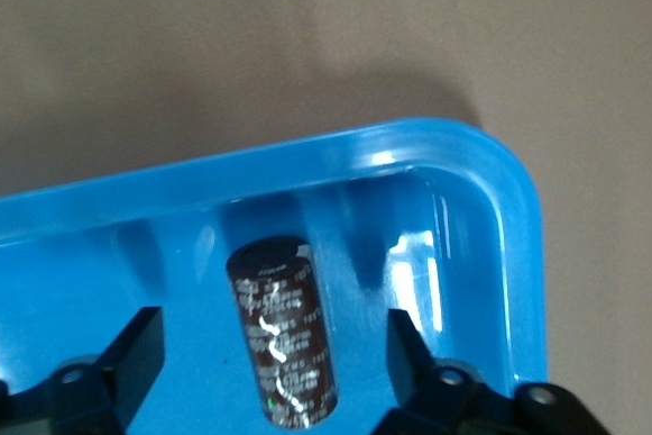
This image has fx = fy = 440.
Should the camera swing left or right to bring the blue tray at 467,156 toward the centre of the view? Right
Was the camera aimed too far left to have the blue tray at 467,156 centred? Yes
